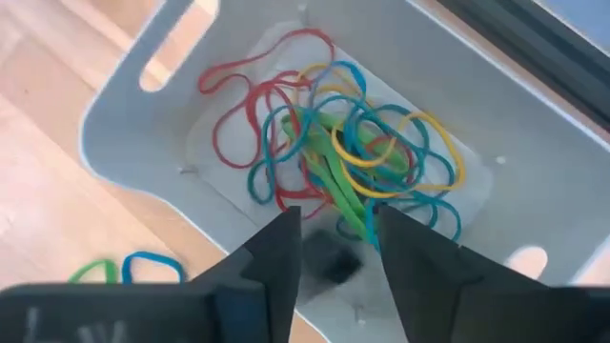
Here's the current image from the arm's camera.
Question: quick check: the spot at [263, 314] or the spot at [101, 47] closer to cam?
Answer: The spot at [263, 314].

Question: quick check: the spot at [182, 211] or the spot at [167, 169] closer to cam?
Answer: The spot at [182, 211].

Question: Distance of the spot at [183, 151] from the lens? Round it.
Answer: 21 centimeters.

